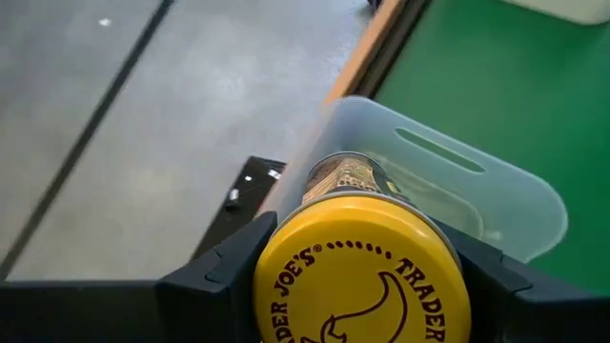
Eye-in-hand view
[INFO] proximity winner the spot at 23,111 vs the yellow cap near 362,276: yellow cap near 362,276
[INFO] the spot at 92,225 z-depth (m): 1.29
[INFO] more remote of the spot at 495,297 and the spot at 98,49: spot at 98,49
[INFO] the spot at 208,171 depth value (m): 1.22
